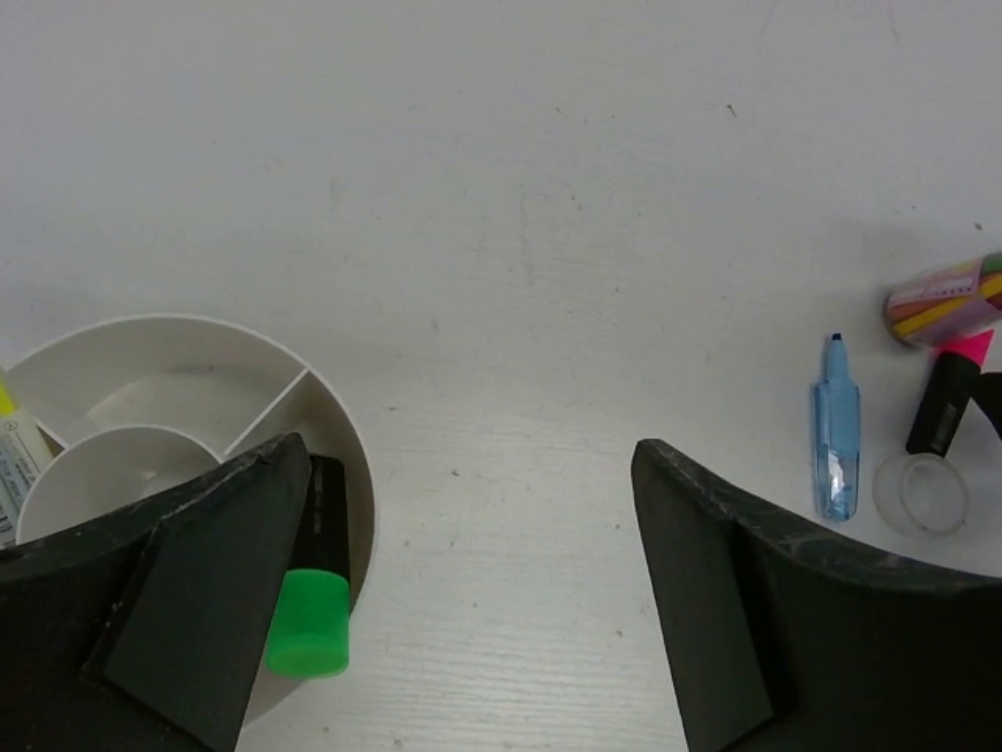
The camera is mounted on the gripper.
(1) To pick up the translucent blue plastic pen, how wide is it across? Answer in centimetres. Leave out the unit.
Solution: 2.7
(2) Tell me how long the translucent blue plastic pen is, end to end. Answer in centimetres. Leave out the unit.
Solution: 11.5
